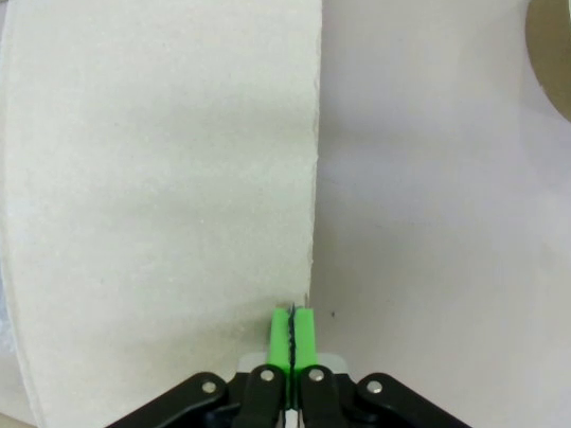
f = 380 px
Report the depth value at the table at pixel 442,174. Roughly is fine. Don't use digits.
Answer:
Twenty-one centimetres
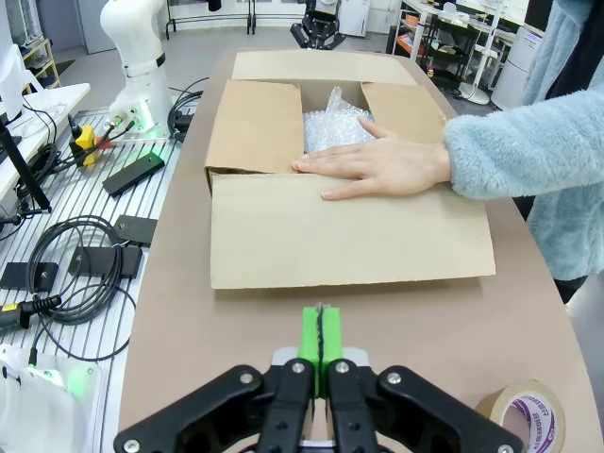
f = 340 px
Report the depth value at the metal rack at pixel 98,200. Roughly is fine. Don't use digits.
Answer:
Sixty-seven centimetres
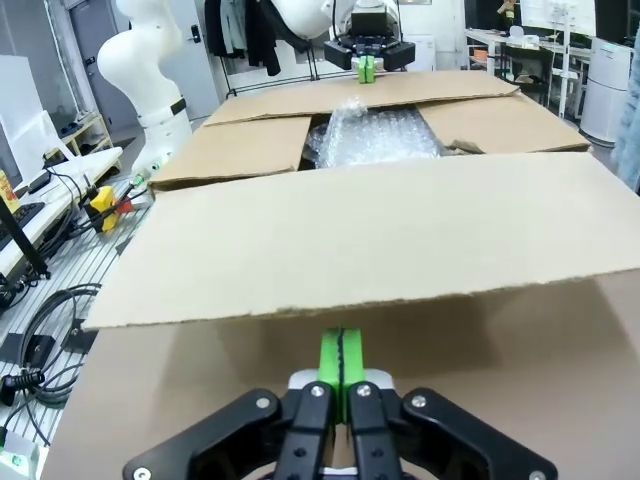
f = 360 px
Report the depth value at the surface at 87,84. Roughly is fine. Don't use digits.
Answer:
Three hundred fifty-nine centimetres
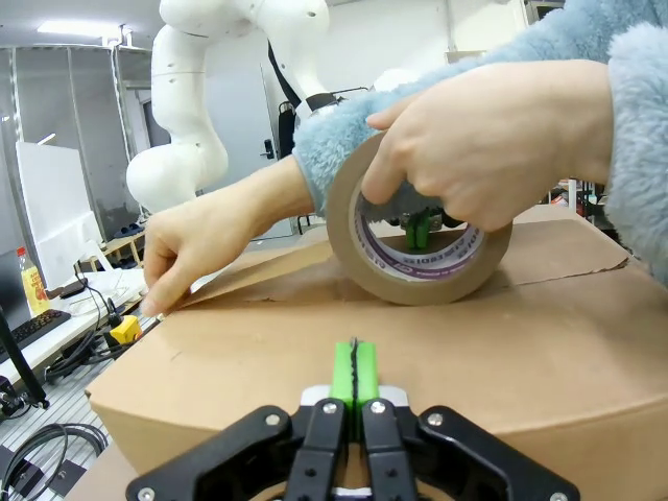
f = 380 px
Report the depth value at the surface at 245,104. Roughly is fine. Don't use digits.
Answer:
Three hundred sixty-four centimetres
